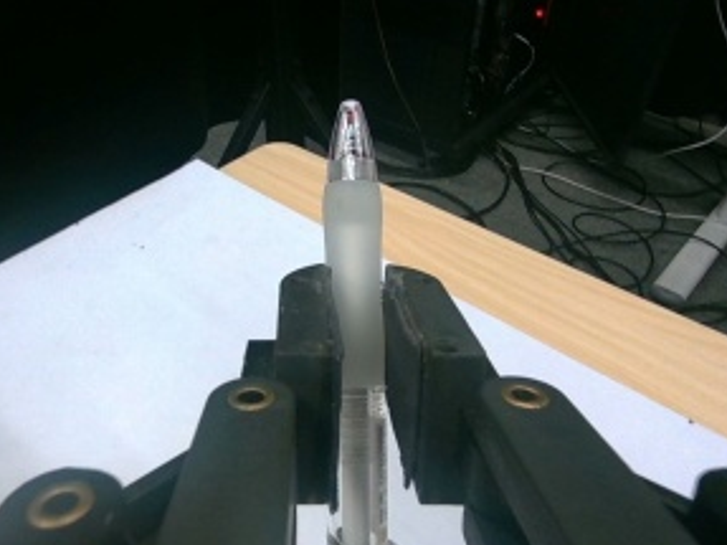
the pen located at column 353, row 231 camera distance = 0.10 meters
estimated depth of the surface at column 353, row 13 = 1.38 meters
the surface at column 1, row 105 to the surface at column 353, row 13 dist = 1.02 meters
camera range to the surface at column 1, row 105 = 0.54 meters
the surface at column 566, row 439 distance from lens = 0.06 meters
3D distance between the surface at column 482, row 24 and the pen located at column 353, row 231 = 1.59 meters
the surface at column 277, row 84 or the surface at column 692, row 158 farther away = The surface at column 692, row 158
